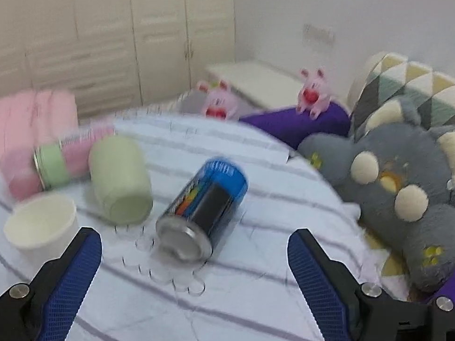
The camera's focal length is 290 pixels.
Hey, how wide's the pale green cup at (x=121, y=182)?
approximately 6.9 centimetres

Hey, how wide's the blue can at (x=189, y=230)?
approximately 5.7 centimetres

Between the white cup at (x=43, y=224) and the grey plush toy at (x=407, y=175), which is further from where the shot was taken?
the grey plush toy

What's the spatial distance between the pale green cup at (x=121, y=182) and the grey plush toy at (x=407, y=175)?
approximately 68.7 centimetres

